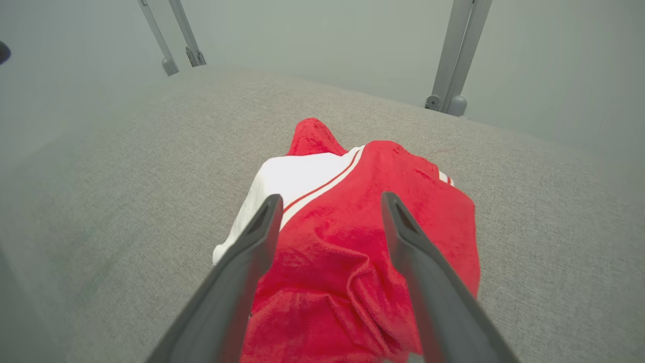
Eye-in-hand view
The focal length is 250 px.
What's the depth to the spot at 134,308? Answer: 8.3in.
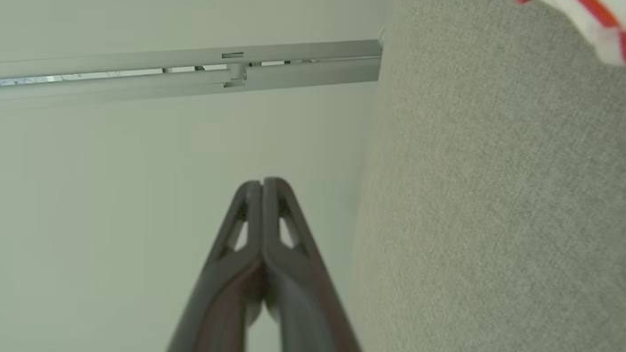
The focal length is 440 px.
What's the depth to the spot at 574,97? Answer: 7.5in.
